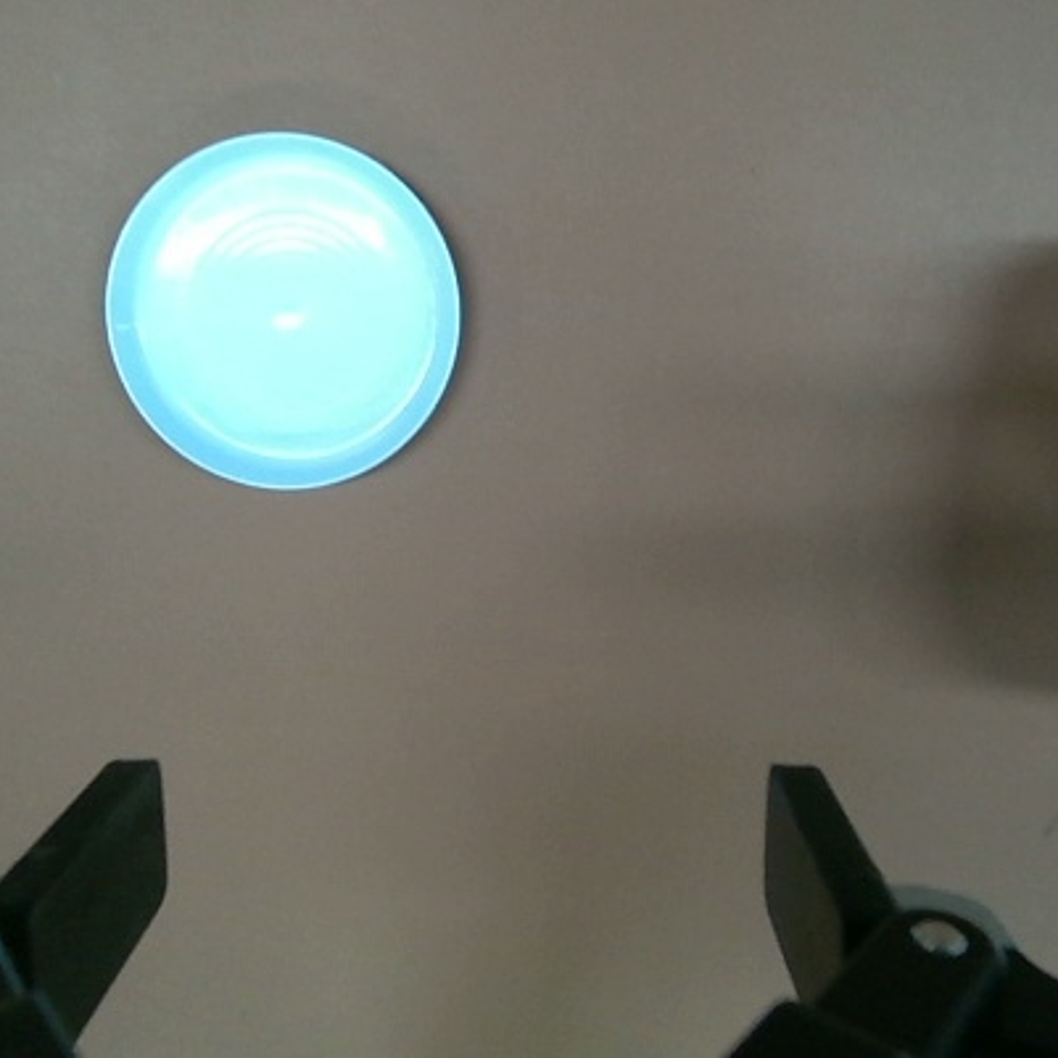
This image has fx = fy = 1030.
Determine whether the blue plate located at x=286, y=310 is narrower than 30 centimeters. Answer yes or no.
Yes
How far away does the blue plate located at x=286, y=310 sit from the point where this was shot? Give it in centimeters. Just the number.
54.7
